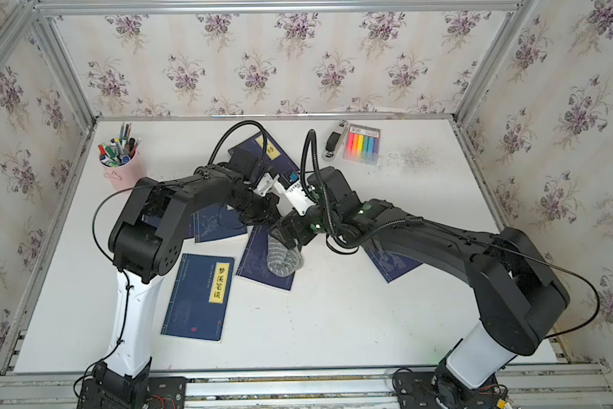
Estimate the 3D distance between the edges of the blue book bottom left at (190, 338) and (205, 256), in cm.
17.9
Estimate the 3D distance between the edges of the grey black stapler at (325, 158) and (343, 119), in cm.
13.5
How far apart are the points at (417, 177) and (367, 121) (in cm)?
25.3
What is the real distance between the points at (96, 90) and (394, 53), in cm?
89.2
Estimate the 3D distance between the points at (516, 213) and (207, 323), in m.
0.841
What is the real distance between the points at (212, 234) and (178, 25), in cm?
55.9
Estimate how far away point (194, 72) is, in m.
1.165
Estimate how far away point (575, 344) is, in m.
0.856
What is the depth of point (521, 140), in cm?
103.1
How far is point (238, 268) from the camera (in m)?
0.913
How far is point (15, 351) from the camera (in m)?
0.831
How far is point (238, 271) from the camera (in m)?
0.903
